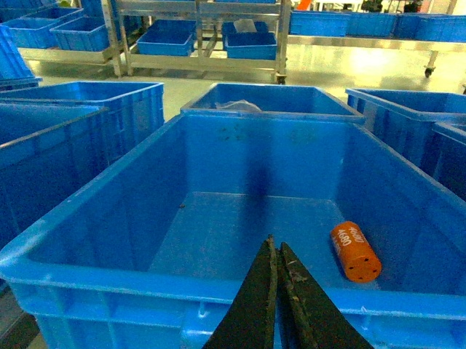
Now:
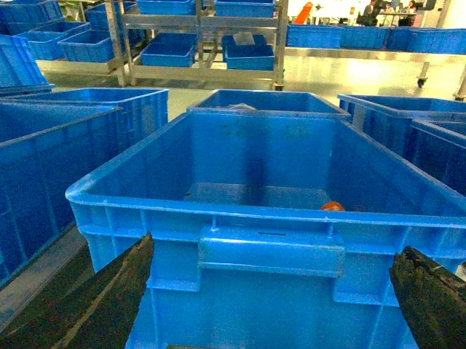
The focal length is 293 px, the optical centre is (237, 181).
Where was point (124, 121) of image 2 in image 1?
[112, 121]
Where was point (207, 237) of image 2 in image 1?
[192, 329]
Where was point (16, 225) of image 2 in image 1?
out of view
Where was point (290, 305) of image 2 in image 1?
out of view
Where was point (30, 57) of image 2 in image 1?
[12, 48]
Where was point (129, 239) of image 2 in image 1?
[88, 322]
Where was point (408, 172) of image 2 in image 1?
[450, 206]
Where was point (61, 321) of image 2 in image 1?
on the gripper
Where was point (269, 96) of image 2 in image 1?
[272, 90]
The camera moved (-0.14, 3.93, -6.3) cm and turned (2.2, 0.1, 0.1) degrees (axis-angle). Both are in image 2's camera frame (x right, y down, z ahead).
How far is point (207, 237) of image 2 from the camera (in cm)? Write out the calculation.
Match in image 1: (192, 329)
Lens distortion: small
Without the rotation = (192, 329) rotated by (-2.2, -0.1, -0.1) degrees = (191, 344)
Parallax in y = 344 - 237 = 107 px
Pixels from centre = 344 - 181 = 163 px
Depth = (focal length * move down - pixels from centre * move ahead) / parallax = (293 * 3.93 - 163 * (-6.3)) / 107 = (1151.49 - (-1026.9)) / 107 = 2178.39 / 107 = 20.4 cm
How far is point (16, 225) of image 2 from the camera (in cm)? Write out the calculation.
Match in image 1: out of view, so can't triangulate
Estimated depth ≈ 35.9 cm
